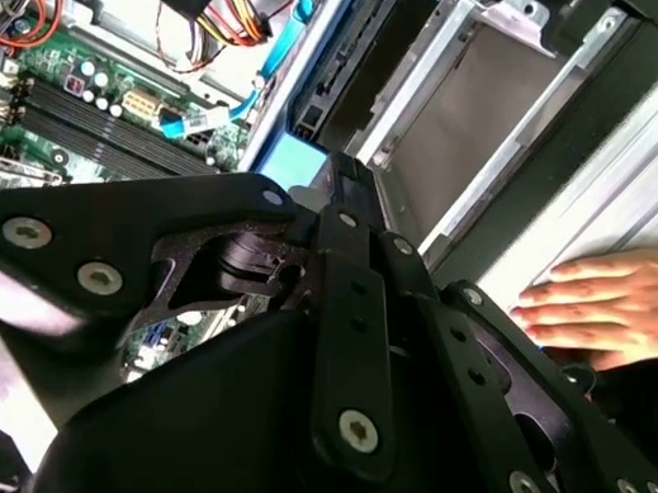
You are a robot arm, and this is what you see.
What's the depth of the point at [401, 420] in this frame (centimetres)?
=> 8 cm or so.
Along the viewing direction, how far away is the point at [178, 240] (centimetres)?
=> Around 9 cm.
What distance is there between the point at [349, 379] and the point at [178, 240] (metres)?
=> Around 0.04 m, point to point.
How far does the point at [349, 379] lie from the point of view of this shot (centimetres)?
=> 7 cm or so.
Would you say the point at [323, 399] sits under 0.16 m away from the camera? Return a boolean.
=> true
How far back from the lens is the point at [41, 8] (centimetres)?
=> Close to 26 cm.
